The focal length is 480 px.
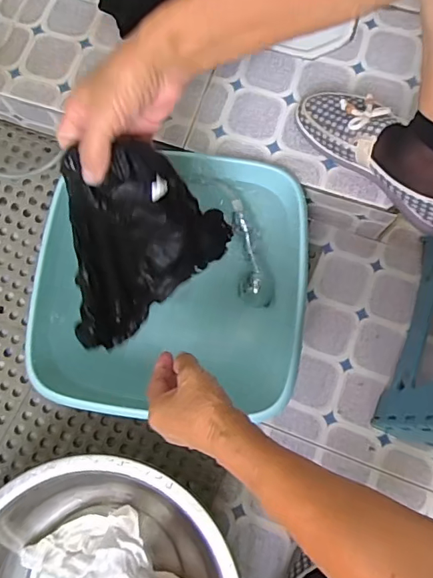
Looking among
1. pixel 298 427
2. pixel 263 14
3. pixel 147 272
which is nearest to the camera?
pixel 263 14

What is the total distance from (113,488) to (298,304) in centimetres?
33.2

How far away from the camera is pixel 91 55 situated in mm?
657

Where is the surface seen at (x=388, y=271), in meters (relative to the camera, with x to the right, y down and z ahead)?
(0.249, -0.027, 0.699)

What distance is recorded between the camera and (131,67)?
13.27 inches

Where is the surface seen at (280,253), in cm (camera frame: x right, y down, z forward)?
(8.5, -4.7, 64.0)

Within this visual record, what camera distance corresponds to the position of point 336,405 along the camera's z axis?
0.661m

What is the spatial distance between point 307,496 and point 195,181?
1.357 feet

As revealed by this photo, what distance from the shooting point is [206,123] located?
63.0 cm

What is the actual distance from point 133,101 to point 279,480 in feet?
0.976

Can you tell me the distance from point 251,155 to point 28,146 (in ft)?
1.133

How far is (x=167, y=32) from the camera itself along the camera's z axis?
32.6 centimetres

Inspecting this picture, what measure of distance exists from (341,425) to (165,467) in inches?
9.46

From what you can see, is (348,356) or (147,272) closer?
(147,272)

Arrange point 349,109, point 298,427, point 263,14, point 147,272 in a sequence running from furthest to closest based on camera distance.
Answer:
point 298,427
point 349,109
point 147,272
point 263,14

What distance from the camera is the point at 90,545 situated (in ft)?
1.884

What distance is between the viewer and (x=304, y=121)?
0.599 metres

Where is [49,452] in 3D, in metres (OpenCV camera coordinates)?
(-0.220, 0.214, 0.649)

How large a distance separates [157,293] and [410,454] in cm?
41.6

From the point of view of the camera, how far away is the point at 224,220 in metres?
0.627

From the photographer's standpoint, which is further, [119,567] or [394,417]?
[394,417]

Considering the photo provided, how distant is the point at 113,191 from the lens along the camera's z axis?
1.345 ft

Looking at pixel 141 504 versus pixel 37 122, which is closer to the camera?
pixel 141 504
